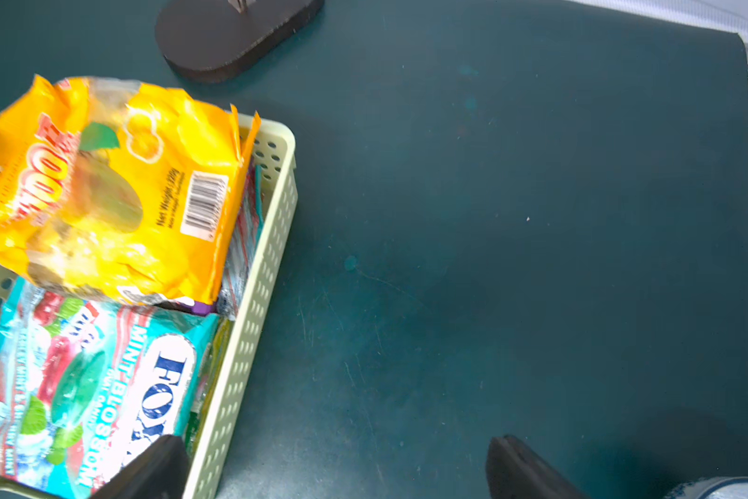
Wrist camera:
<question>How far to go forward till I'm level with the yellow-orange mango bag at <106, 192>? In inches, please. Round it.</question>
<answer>It's 5 in.</answer>
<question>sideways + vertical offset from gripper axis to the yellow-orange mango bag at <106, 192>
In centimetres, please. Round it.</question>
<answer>The gripper should go 15 cm left and 4 cm up.</answer>
